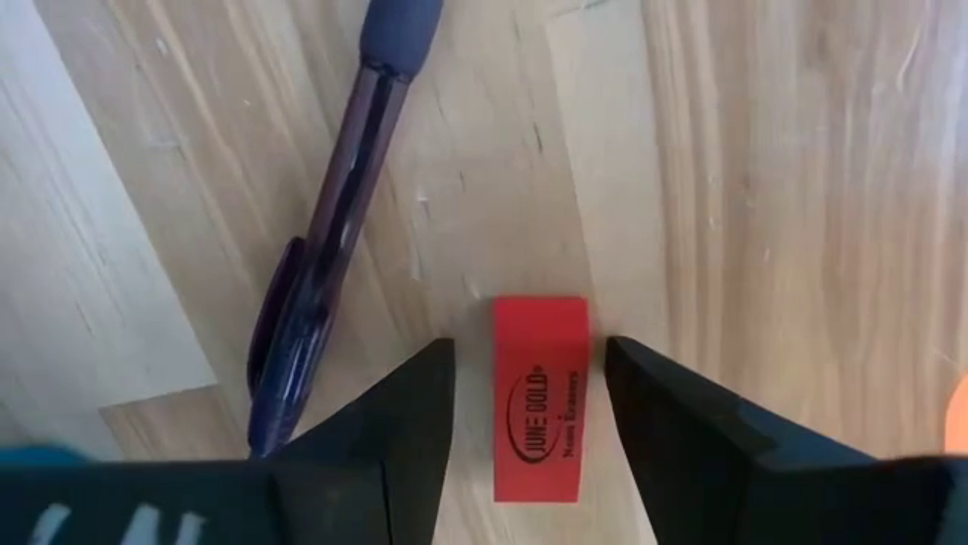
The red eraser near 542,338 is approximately 18 millimetres in width.
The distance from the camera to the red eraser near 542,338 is 99 millimetres.
